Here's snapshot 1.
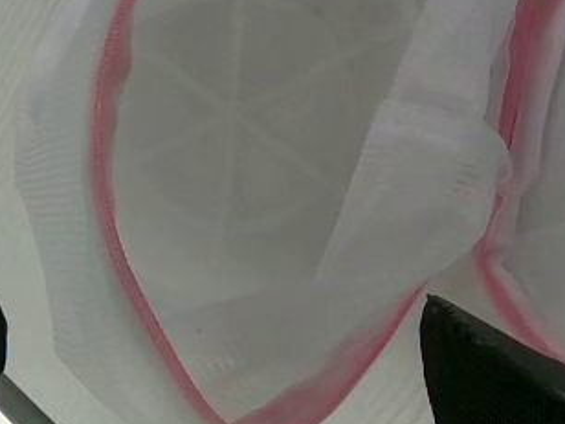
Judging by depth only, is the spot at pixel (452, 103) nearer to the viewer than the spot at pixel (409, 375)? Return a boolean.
True

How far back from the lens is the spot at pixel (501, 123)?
Approximately 23.8 cm.

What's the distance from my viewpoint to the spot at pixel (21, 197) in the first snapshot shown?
Approximately 29.8 cm.

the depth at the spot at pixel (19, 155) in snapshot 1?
Approximately 29.5 cm.

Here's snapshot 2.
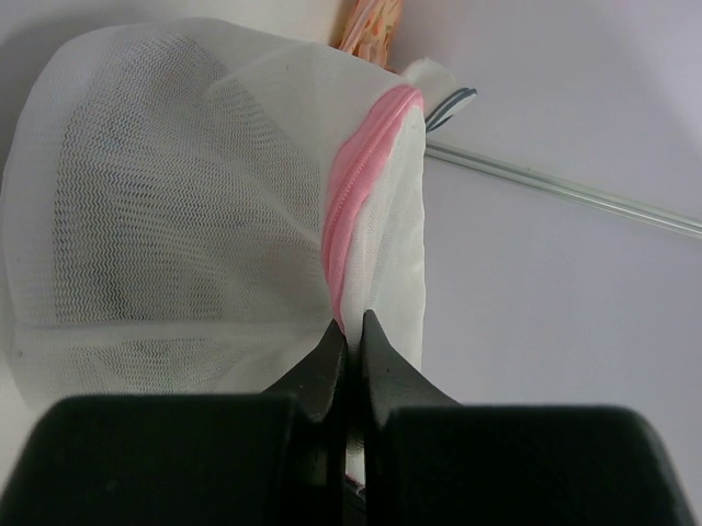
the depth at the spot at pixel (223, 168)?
Approximately 17.0 cm.

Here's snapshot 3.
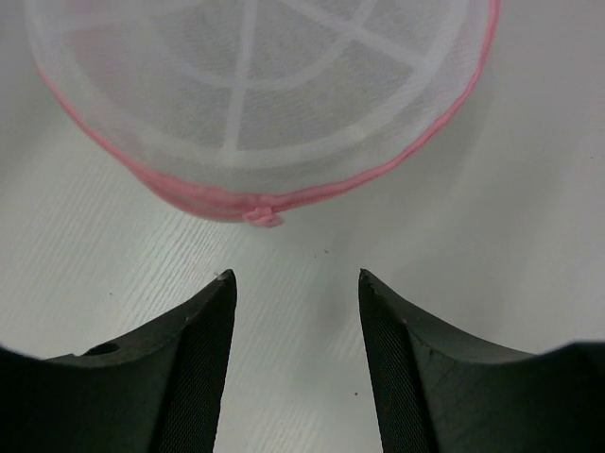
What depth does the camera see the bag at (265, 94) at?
Approximately 11.6 cm.

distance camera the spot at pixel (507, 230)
Approximately 25.6 cm.

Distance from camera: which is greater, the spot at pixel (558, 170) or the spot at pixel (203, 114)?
The spot at pixel (558, 170).

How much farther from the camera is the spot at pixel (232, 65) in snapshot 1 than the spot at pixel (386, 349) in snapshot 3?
16.5 cm.

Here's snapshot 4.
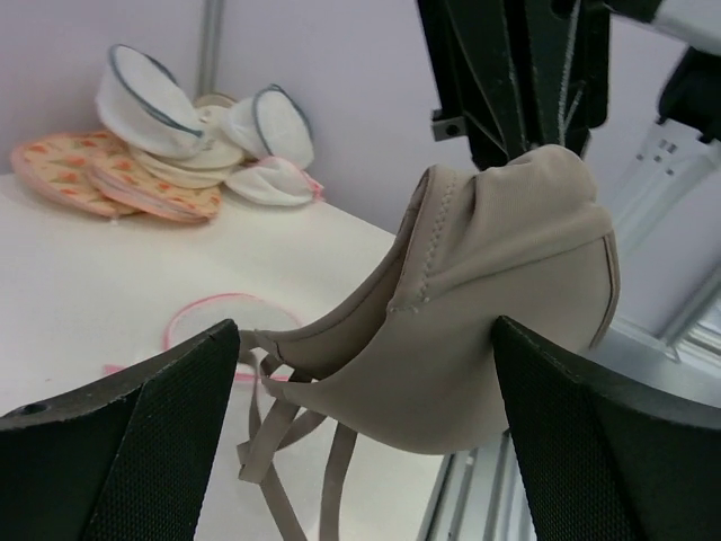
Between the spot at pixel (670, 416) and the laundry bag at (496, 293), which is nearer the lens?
The spot at pixel (670, 416).

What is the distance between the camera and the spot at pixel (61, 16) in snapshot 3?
Approximately 11.4 cm.

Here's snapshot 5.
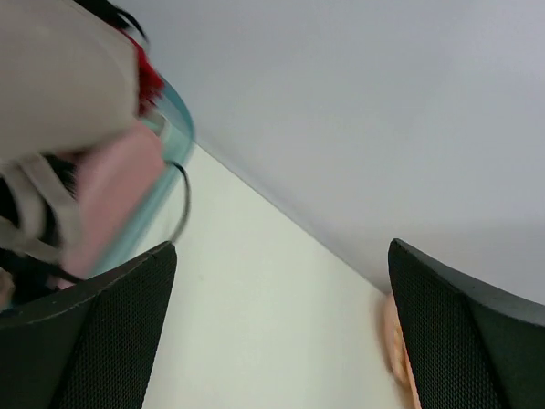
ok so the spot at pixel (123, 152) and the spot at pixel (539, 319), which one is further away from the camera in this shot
The spot at pixel (123, 152).

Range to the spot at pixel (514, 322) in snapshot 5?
Approximately 7.0 cm.

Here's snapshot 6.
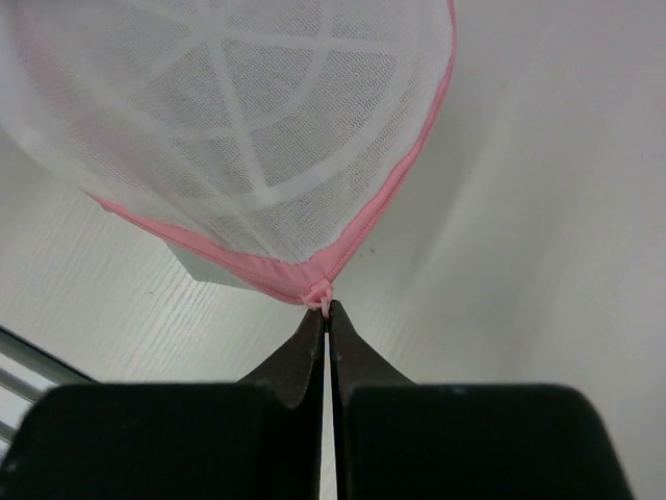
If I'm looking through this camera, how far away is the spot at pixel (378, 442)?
Approximately 3.1 cm.

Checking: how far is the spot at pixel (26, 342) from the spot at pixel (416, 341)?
Approximately 26.5 cm.

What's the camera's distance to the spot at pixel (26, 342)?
Approximately 27.4 cm.

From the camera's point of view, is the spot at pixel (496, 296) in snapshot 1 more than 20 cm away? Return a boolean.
True

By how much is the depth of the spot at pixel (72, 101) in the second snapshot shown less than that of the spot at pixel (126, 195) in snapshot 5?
16.4 cm.

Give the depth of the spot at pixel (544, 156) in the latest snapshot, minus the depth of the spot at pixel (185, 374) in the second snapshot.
12.0 cm.

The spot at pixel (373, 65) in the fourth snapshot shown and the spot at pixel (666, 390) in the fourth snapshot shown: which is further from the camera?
The spot at pixel (373, 65) in the fourth snapshot shown.

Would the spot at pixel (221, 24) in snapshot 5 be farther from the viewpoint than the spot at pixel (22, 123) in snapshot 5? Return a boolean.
True

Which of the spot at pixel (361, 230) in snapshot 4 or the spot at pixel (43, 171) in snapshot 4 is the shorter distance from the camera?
The spot at pixel (43, 171) in snapshot 4.

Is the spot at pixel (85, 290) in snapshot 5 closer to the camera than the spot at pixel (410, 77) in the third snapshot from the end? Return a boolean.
True

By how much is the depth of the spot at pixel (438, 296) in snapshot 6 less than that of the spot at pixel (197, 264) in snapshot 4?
30.1 cm.

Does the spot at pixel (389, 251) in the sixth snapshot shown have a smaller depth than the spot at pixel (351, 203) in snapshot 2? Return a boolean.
False

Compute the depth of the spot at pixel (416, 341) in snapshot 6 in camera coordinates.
Approximately 27.5 cm.

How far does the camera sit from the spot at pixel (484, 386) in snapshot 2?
Approximately 78.8 cm.

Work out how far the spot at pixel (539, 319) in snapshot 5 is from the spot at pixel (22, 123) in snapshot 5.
Approximately 25.8 cm.

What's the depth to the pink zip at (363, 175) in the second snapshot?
Approximately 12.7 cm.

